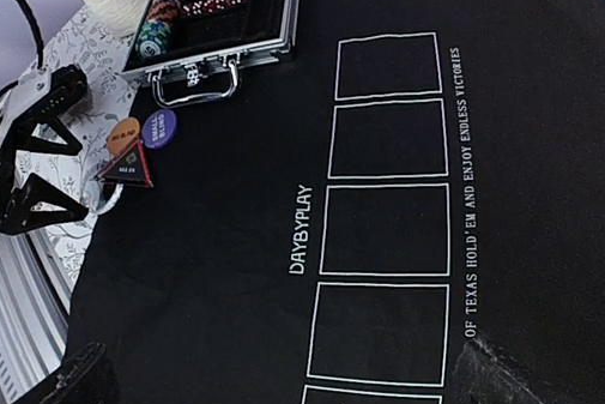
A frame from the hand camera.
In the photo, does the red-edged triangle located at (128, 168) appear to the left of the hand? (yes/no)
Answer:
Yes.
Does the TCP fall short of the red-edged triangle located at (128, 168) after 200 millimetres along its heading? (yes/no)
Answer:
Yes.
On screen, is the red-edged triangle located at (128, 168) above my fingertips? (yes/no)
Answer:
Yes.
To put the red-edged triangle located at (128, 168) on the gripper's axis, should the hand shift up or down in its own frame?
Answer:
Down.
